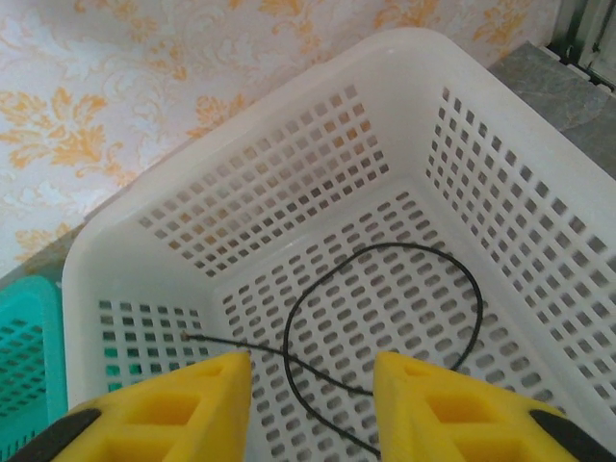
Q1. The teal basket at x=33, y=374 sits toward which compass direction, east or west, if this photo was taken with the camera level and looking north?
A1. west

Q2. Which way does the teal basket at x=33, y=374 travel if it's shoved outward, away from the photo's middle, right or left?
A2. left

